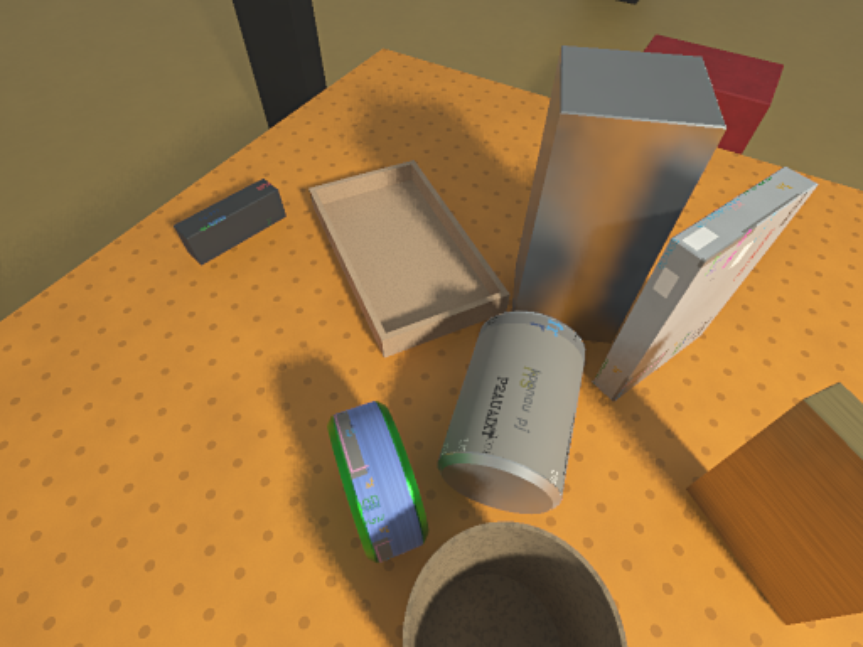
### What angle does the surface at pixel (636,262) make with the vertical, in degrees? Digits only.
0

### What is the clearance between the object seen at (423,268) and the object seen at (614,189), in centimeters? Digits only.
0.4

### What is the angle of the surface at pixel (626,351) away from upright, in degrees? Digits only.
0

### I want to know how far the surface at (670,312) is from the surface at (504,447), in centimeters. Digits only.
12.0

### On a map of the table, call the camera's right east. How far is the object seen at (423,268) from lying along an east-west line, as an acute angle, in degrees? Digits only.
66

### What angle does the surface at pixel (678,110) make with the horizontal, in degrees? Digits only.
0

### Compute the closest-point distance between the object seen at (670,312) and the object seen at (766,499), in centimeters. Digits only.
7.2

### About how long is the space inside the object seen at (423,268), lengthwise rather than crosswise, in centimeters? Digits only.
18.3

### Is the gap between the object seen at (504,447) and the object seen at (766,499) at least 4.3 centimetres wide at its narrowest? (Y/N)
Y

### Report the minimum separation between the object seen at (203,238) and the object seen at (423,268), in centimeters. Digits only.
2.8

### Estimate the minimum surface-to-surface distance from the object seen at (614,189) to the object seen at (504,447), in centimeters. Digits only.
3.2

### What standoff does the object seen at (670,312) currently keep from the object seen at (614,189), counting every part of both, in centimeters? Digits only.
1.6

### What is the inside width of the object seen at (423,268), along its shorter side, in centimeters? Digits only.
9.9

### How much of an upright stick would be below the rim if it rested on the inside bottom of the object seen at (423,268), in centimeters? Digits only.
1.9

